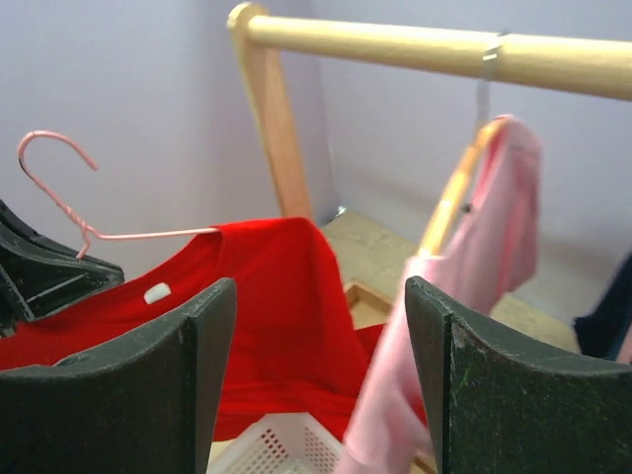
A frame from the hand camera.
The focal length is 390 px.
Operator: Exercise: find the lateral displacement from the fingertips to the silver hook.
(a) left 11.0cm (b) right 11.0cm
Robot: (b)
Operator: Exercise: find the lateral displacement from the fingertips to the red t-shirt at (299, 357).
(a) left 3.2cm (b) right 3.2cm
Robot: (a)
Operator: Compute the depth of the silver hook in camera coordinates.
(a) 49.3cm (b) 34.9cm (c) 24.6cm (d) 69.8cm
Robot: (c)
Operator: Moving forward 20cm along where it's aimed, does the hand stay short of the red t-shirt?
(a) No (b) Yes
Robot: (a)
